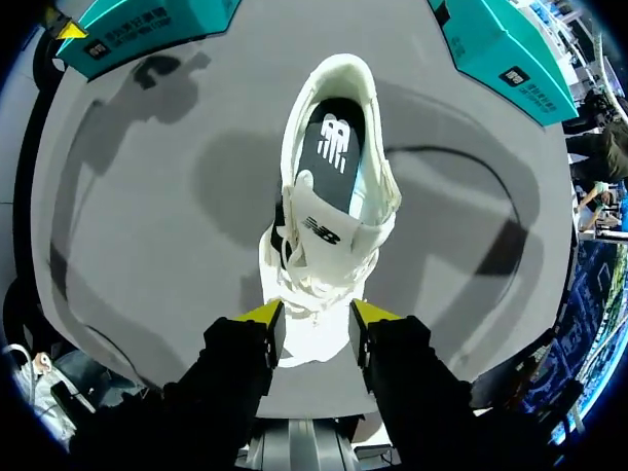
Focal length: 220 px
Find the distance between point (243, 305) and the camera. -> roughly 247 millimeters
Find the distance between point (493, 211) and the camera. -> roughly 269 millimeters
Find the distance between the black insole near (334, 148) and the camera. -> roughly 198 millimeters
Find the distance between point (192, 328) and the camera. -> roughly 244 millimeters
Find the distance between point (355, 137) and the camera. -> roughly 195 millimeters
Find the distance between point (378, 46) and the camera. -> roughly 228 millimeters
